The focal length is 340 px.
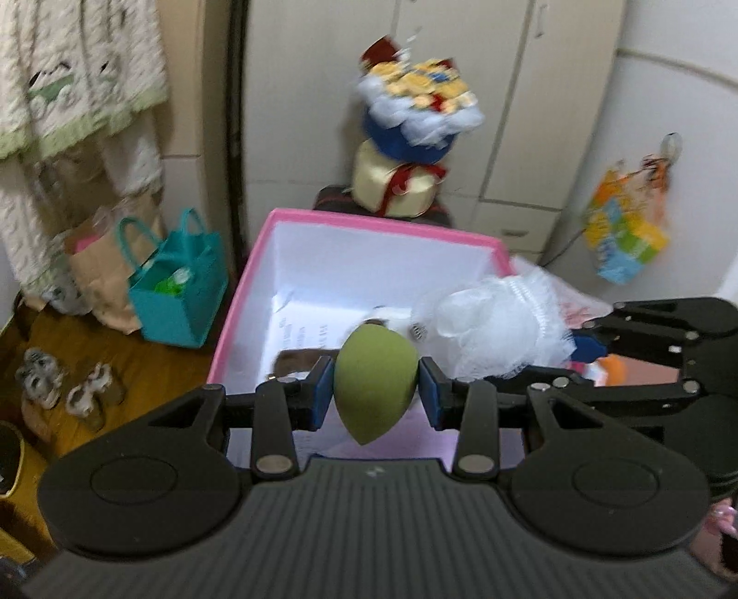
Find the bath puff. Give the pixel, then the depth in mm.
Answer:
(498, 323), 133 mm

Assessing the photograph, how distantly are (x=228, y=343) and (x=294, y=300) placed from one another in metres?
0.163

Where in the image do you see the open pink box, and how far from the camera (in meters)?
(351, 221), 0.284 meters

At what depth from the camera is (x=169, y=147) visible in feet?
2.858

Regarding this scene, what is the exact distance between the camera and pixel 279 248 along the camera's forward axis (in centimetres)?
29.8

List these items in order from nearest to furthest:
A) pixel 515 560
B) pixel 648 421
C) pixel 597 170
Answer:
1. pixel 515 560
2. pixel 648 421
3. pixel 597 170

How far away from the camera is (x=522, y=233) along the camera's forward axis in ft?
3.696

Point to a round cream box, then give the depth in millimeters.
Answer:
[392,184], 715 millimeters

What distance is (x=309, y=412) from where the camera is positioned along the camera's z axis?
10.2cm

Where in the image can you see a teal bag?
(178, 286)

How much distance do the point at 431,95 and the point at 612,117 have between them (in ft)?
2.362

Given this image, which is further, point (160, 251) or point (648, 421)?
point (160, 251)

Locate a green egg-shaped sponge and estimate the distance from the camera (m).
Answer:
(375, 385), 0.138 m

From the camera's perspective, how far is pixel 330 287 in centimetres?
32.8

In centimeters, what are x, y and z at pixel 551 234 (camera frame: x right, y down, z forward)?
(67.4, -18.7, 116.8)

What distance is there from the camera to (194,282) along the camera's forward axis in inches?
30.48

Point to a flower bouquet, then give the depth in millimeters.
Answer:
(415, 115), 563 millimeters

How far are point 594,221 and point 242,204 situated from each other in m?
1.014

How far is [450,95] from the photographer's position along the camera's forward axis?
58.1 centimetres

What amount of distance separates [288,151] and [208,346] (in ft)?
2.184

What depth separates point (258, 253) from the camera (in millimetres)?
239

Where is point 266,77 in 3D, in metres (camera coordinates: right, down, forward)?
(-0.259, -0.507, 0.706)

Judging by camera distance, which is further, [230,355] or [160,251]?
[160,251]
